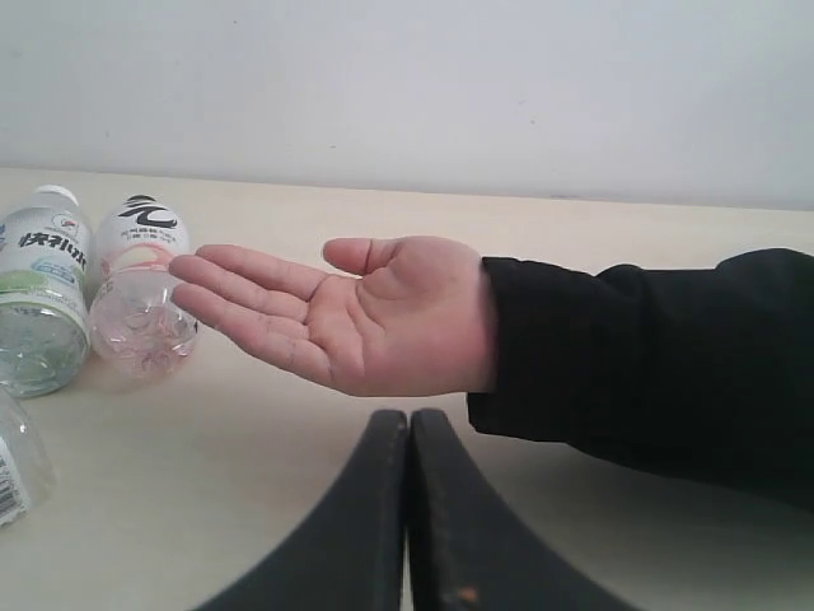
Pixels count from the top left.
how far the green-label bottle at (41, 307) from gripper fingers About 331 mm.
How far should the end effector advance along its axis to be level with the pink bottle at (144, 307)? The pink bottle at (144, 307) is 260 mm ahead.
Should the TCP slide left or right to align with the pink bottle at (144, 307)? Left, as far as I can tell.
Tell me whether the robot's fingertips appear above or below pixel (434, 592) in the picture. In the picture, the robot's fingertips are above pixel (434, 592).
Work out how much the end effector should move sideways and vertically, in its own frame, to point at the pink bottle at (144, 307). Move the gripper 159 mm left and 77 mm down.
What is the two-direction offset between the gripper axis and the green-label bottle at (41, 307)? Shift 212 mm left and 71 mm down.
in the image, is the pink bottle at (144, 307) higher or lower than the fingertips The pink bottle at (144, 307) is higher in the image.
